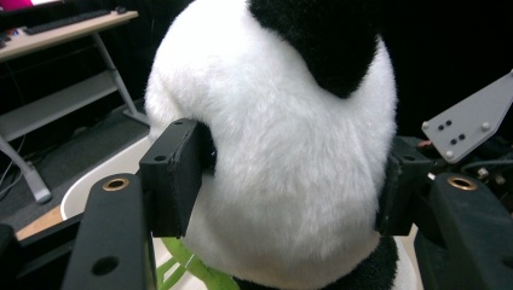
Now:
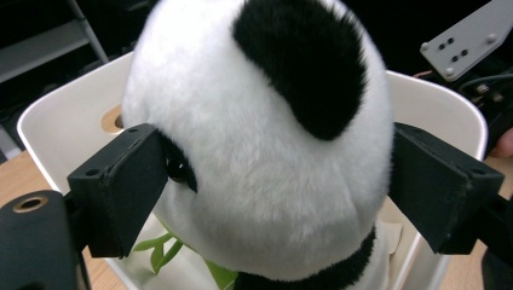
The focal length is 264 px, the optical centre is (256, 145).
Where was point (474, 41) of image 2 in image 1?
[470, 127]
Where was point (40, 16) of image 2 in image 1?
[78, 69]
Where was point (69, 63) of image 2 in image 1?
[98, 108]
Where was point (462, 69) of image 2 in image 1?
[461, 153]
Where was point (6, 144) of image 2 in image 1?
[36, 185]
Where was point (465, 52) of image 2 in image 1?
[462, 136]
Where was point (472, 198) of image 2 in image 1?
on the gripper
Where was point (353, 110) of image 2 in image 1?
moved
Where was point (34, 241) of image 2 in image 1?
on the gripper
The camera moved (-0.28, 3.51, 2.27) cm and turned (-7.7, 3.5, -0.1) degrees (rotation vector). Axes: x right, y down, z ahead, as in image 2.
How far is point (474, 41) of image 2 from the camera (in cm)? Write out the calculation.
Same point in image 1: (470, 127)
Lens distortion: small
Without the rotation = (470, 127) rotated by (7.7, -3.5, 0.1) degrees = (448, 93)
Shift in y = 93 - 41 = 52 px
Pixels from centre = 93 - 145 = -52 px
Depth = (focal length * move down - pixels from centre * move ahead) / shift = (264 * 3.51 - (-52) * 2.27) / 52 = (926.64 - (-118.04)) / 52 = 1044.68 / 52 = 20.1 cm
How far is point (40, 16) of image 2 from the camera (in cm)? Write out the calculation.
Same point in image 1: (78, 69)
Lens distortion: small
Without the rotation = (78, 69) rotated by (7.7, -3.5, 0.1) degrees = (44, 24)
Shift in y = 24 - 16 = 8 px, too small to triangulate
Depth by eye ~ 154.5 cm
